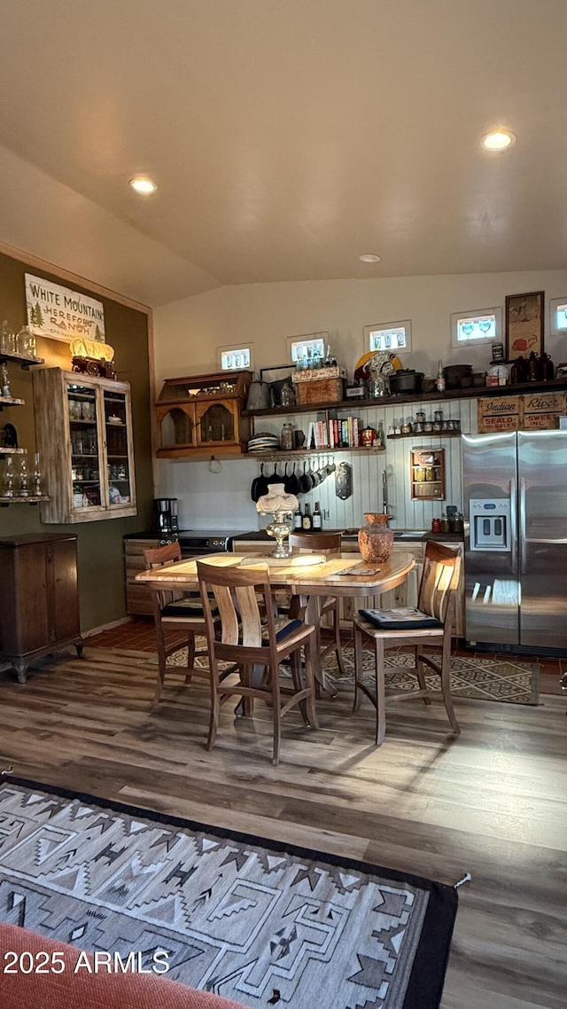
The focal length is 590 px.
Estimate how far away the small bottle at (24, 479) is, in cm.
456.6
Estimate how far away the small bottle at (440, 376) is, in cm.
484.8
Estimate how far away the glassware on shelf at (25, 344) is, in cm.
436.3
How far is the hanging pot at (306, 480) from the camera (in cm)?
559.8
